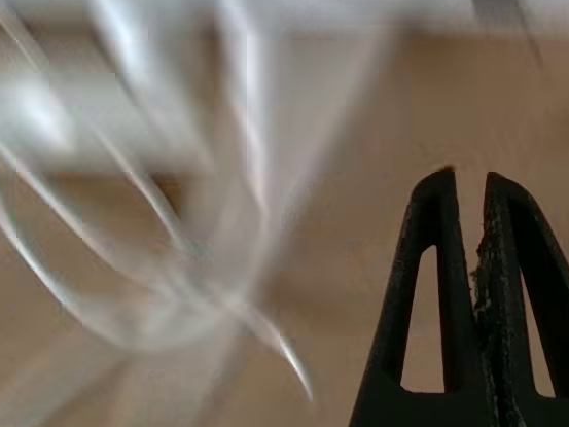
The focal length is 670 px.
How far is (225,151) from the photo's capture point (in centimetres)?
13.6

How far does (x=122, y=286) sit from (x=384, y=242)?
54 millimetres

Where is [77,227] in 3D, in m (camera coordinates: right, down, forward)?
(-0.039, 0.003, 0.140)

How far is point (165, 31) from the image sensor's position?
0.128 meters

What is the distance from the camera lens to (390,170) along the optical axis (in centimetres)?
13.8

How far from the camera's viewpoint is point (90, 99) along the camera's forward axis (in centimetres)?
13.3

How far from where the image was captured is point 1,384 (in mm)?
148

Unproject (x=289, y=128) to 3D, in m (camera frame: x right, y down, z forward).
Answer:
(0.002, -0.017, 0.135)

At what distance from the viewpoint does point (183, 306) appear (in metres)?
0.144

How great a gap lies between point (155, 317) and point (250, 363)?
0.072 feet

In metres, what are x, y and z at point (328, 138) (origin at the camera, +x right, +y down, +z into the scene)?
(0.009, -0.015, 0.136)

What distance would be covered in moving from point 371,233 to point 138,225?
0.153ft

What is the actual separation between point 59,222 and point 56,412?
4.1cm

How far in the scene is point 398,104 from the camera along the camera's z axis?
135 mm

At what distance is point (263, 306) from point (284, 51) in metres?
0.052

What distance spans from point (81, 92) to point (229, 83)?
0.027 m

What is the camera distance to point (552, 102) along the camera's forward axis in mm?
132

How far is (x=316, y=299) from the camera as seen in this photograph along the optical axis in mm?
144
